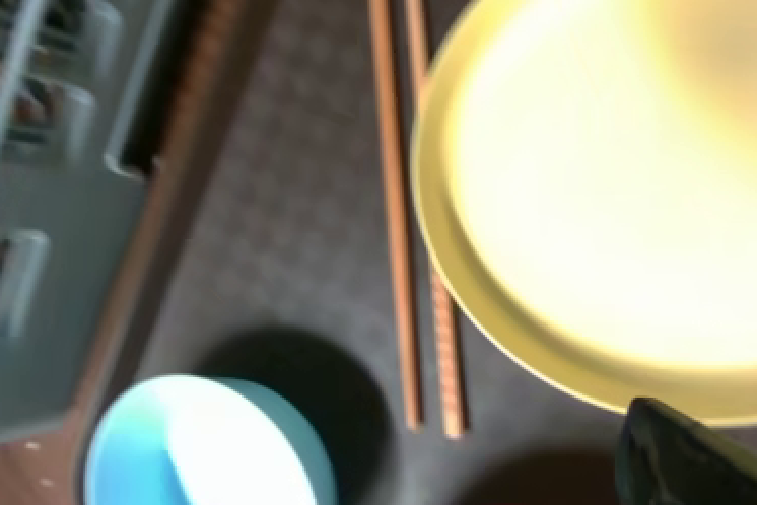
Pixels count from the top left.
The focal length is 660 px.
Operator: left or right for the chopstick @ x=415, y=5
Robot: right
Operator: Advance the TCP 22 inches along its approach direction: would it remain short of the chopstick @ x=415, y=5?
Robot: no
